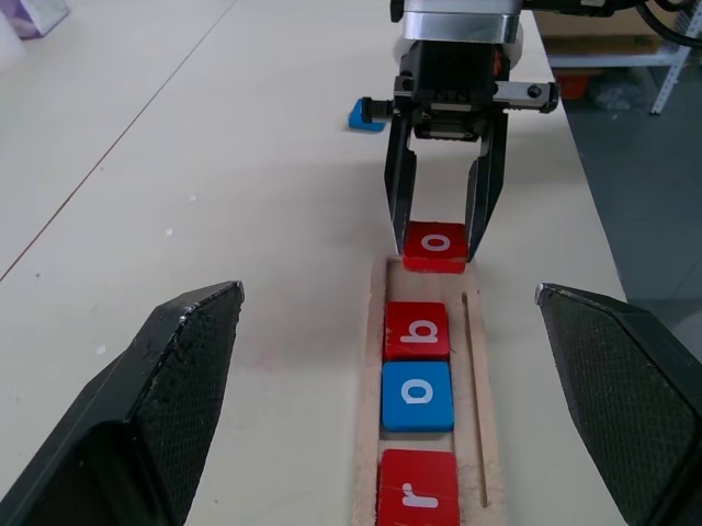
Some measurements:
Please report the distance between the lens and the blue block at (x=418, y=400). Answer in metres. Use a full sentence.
The blue block at (x=418, y=400) sits 0.189m from the camera.
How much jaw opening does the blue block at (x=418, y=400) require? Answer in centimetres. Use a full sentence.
The blue block at (x=418, y=400) is roughly 3.0cm across.
